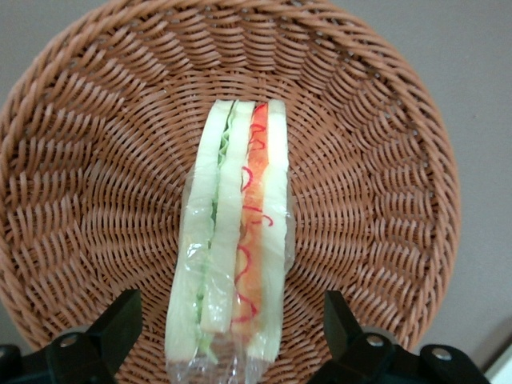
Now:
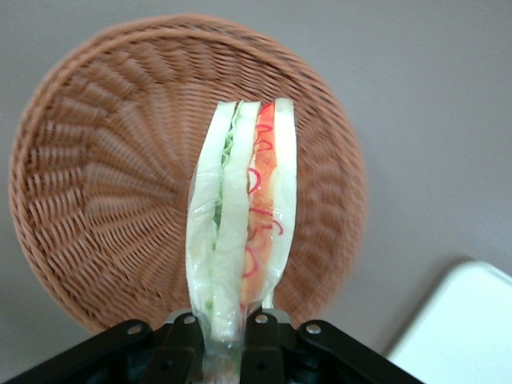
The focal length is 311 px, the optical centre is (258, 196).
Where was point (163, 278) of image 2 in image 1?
hidden
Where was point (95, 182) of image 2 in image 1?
[99, 188]
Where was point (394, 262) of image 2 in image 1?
[455, 313]
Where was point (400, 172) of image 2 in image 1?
[475, 207]
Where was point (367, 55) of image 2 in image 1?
[454, 62]
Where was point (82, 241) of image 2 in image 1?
[75, 263]
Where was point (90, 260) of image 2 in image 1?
[82, 289]
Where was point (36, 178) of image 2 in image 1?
[22, 178]
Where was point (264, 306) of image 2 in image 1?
moved
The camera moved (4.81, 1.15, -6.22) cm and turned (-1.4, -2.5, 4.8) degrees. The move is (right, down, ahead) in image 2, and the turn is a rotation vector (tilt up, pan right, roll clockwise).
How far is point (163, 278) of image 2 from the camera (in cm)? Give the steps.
Same point in image 1: hidden, so can't triangulate
Depth ≈ 31.1 cm
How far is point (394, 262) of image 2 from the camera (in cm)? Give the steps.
Same point in image 1: (455, 313)
Lens distortion: small
Without the rotation = (455, 313) rotated by (1.4, 2.5, -4.8) degrees = (482, 290)
Disparity in x = 482 - 394 = 88 px
Pixels from centre = 482 - 258 = 224 px
Depth = (focal length · move right - pixels from centre · move ahead) / disparity = (311 · 4.81 - 224 · (-6.22)) / 88 = (1495.91 - (-1393.28)) / 88 = 2889.19 / 88 = 32.8 cm
